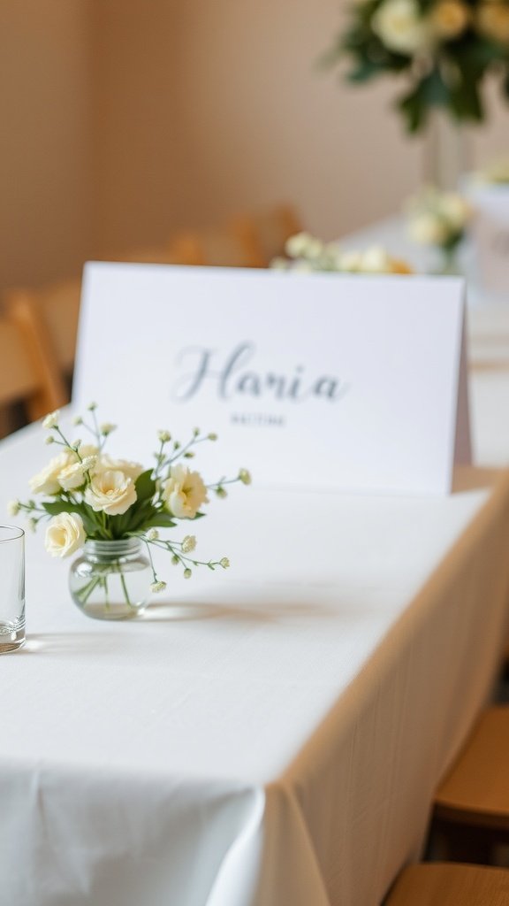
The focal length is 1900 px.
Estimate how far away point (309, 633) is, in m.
1.376
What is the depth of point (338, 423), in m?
1.650
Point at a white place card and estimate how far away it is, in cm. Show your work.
Position in the image: (283, 372)
Edges: (79, 339), (465, 402)
Size in the image = √((465 - 79)² + (402 - 339)²) = 391 px
Real size ≈ 34.1 cm
Depth = focal length · real size / size in the image = 1900 · 34.1 / 391 = 165.7 cm
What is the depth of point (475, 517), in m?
1.599
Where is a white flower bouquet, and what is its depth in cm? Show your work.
Position in the image: (119, 510)
Edges: (12, 501), (226, 557)
Size in the image = √((226 - 12)² + (557 - 501)²) = 221 px
Real size ≈ 15.9 cm
Depth = focal length · real size / size in the image = 1900 · 15.9 / 221 = 136.7 cm
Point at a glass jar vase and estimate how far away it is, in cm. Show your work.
Position in the image: (111, 579)
Edges: (82, 611), (140, 542)
Size in the image = √((140 - 82)² + (611 - 542)²) = 90 px
Real size ≈ 6.5 cm
Depth = focal length · real size / size in the image = 1900 · 6.5 / 90 = 137.2 cm
